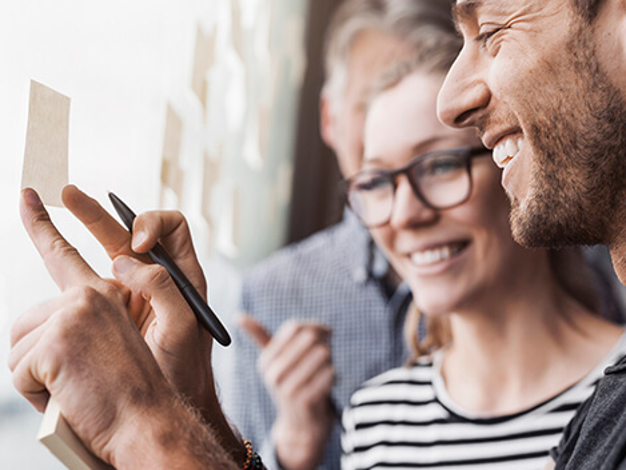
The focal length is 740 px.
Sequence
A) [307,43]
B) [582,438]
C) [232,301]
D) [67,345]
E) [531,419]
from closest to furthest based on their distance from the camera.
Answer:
[67,345]
[582,438]
[531,419]
[232,301]
[307,43]

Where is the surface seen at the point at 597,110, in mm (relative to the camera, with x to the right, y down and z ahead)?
(312, -137, 816)

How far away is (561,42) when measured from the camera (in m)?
0.83

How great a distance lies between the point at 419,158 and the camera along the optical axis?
4.38 ft

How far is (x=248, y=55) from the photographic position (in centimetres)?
192

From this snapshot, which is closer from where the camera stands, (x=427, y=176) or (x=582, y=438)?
(x=582, y=438)

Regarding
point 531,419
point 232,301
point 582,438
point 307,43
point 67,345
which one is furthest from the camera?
point 307,43

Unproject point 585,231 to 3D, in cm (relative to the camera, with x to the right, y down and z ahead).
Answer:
(31, 0, 86)

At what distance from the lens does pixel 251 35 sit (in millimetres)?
1940

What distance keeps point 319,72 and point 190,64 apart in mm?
1593

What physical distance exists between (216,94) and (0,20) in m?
0.92

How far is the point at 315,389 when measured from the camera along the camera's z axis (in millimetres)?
1648

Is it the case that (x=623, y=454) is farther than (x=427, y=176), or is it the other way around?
(x=427, y=176)

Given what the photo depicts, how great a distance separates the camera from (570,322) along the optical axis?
1367 millimetres

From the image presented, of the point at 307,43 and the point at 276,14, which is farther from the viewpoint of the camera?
the point at 307,43

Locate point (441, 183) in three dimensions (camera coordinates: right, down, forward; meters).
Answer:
(0.23, -0.09, 1.33)

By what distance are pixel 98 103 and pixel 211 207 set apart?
69 cm

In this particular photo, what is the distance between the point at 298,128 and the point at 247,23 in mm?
921

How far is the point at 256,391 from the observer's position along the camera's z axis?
2.10 m

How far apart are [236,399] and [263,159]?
0.71 m

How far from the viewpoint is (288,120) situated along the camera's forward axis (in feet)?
8.82

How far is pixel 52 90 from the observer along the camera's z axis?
2.35 ft

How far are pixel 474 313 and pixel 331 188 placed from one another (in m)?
1.68
